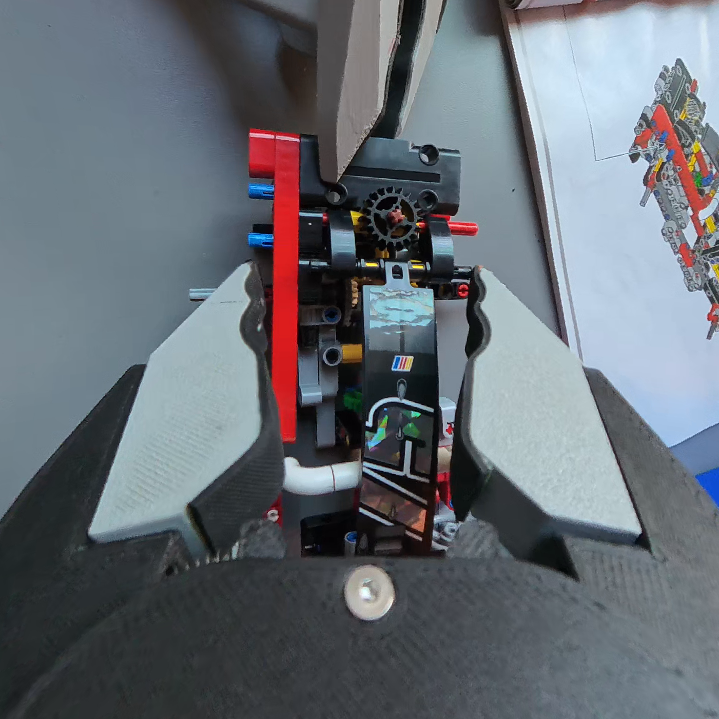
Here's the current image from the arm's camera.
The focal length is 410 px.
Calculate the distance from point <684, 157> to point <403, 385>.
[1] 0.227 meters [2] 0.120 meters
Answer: [1]
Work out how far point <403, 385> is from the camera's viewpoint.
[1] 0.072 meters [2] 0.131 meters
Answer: [2]
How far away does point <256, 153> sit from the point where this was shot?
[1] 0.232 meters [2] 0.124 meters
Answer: [2]
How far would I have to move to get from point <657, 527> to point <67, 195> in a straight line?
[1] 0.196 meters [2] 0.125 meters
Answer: [1]
